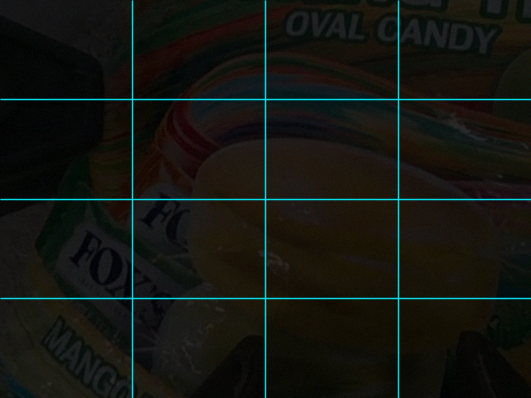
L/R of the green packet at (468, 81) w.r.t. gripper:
right
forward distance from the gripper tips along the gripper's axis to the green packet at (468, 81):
1 inch
